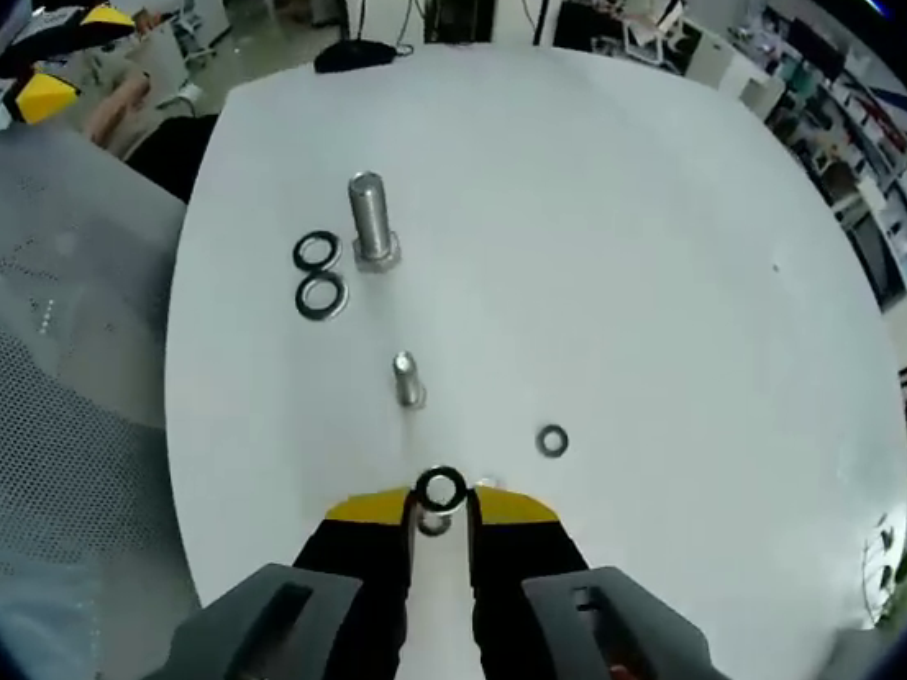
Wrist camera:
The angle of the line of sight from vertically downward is 22°.
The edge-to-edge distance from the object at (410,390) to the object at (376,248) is 0.080 metres.
